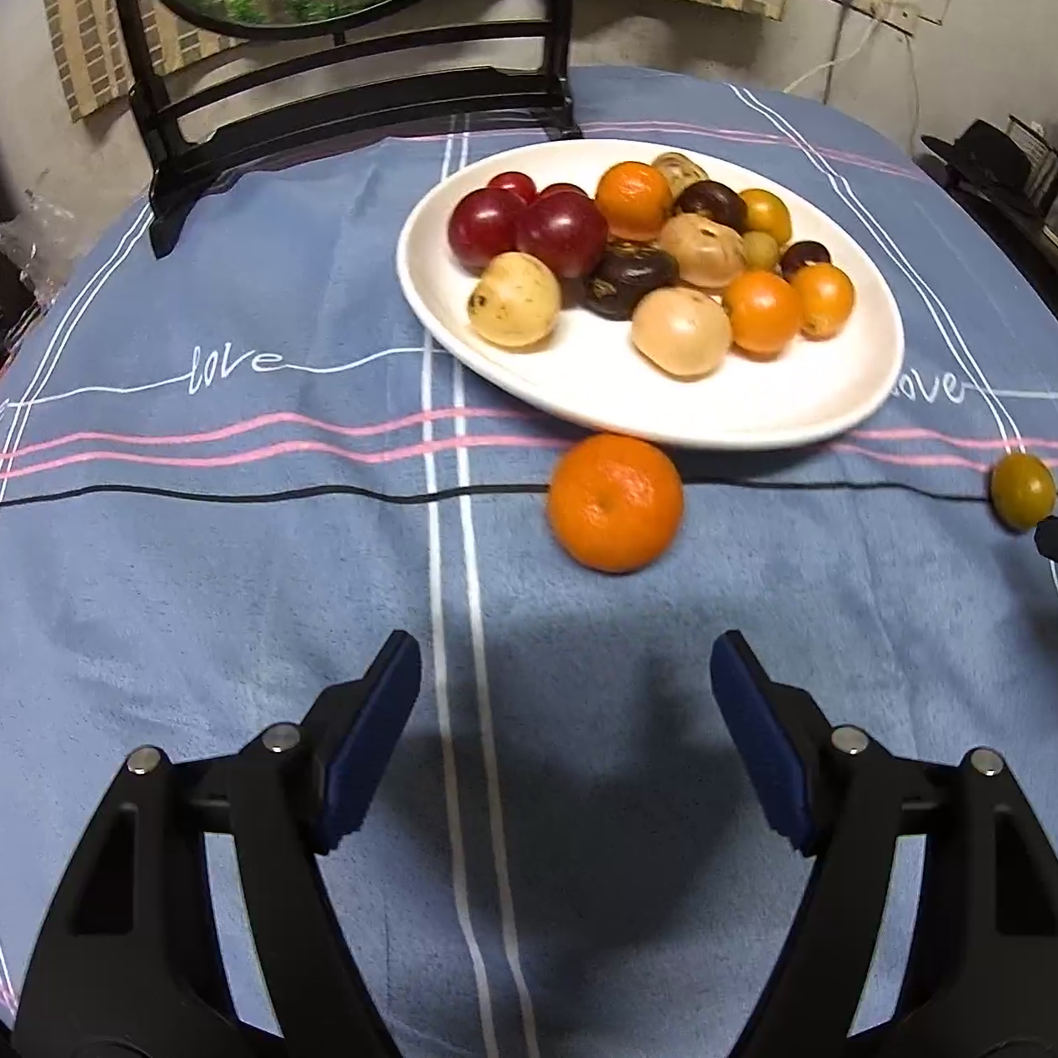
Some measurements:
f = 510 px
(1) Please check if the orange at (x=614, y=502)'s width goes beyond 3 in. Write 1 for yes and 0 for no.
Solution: 0
